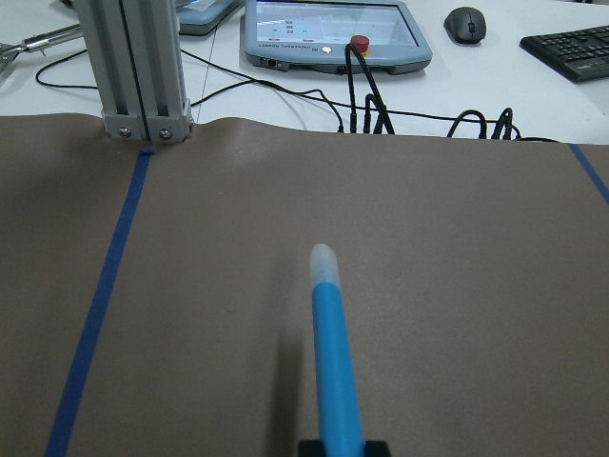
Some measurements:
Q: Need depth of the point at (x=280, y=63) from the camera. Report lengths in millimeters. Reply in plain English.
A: The depth is 674 millimetres.
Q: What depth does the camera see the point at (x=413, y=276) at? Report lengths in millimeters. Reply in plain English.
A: It's 307 millimetres away.
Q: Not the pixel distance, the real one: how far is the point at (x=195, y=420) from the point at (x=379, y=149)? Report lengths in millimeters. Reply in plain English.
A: 274 millimetres
